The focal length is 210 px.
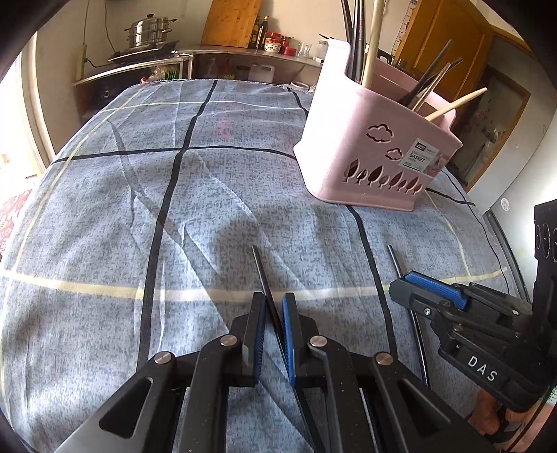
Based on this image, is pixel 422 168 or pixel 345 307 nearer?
pixel 345 307

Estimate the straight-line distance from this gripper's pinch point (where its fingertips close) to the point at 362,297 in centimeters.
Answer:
6.3

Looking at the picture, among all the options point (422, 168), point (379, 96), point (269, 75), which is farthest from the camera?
point (269, 75)

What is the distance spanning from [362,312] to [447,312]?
61 millimetres

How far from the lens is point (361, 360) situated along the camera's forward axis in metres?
0.071

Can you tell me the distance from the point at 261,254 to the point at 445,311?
0.127m

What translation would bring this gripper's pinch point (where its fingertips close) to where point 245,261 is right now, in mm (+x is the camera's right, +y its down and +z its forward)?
(-20, -23, 7)

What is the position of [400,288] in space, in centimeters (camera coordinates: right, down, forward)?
(9.2, 3.2, 13.6)

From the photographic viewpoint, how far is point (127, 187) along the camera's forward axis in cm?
15.0

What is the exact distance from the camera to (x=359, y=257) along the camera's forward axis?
16.2cm

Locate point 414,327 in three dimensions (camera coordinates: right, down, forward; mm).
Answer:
(109, 66, 135)

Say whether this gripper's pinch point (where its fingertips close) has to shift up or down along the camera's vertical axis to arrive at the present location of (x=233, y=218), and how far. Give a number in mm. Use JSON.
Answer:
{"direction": "up", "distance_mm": 53}

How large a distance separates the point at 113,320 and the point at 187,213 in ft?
0.305

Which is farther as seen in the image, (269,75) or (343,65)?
(269,75)

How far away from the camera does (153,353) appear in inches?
3.67

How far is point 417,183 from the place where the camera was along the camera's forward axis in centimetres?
19.0

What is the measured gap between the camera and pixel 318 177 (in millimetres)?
187

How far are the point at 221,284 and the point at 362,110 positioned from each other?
15.1 cm

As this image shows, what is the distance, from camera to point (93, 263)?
0.109m

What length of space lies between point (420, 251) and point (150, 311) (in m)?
0.239

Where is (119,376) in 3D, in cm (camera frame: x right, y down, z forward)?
(-8.8, 7.4, 7.9)

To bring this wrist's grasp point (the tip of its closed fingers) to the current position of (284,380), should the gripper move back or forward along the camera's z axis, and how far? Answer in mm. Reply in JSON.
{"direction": "back", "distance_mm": 29}

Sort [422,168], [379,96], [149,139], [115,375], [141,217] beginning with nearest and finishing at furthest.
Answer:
[115,375]
[379,96]
[141,217]
[422,168]
[149,139]

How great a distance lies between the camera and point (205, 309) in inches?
4.50

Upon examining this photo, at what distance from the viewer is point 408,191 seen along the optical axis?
201mm

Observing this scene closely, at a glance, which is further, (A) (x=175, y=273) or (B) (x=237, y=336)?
(A) (x=175, y=273)

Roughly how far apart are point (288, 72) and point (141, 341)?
161.7cm
